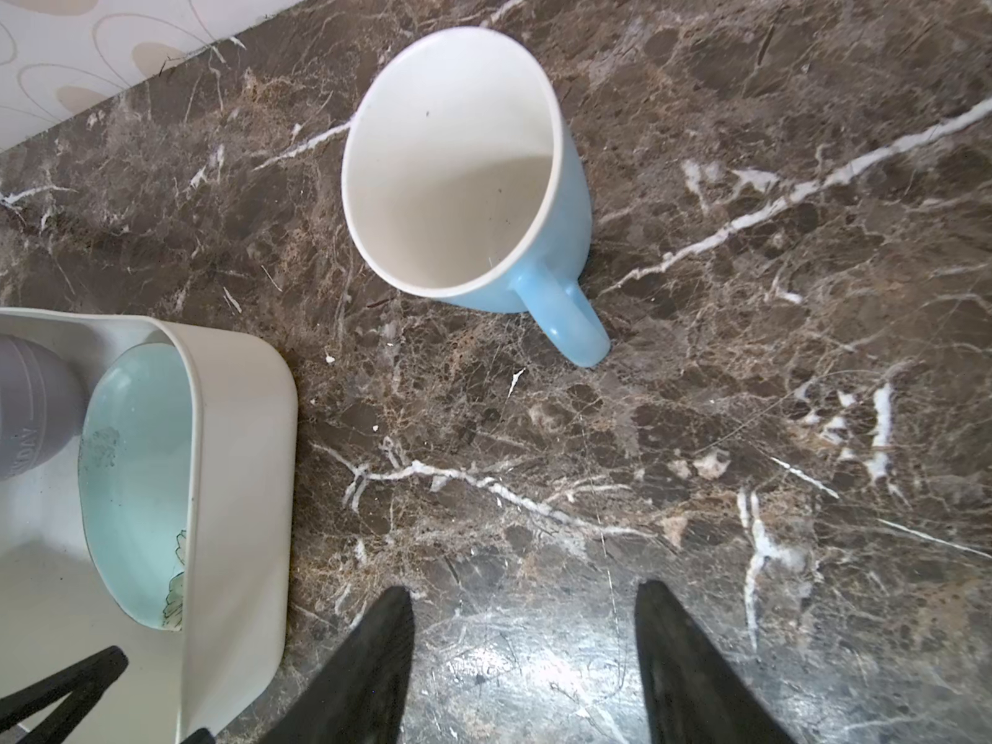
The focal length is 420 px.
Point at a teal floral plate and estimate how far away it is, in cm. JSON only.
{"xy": [137, 482], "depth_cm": 34.3}
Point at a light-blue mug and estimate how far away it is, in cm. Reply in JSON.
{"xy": [458, 168], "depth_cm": 18.9}
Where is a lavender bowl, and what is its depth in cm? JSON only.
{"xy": [33, 398], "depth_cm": 32.1}
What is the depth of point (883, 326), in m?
0.18
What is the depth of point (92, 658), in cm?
20.4
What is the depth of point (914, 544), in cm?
17.8
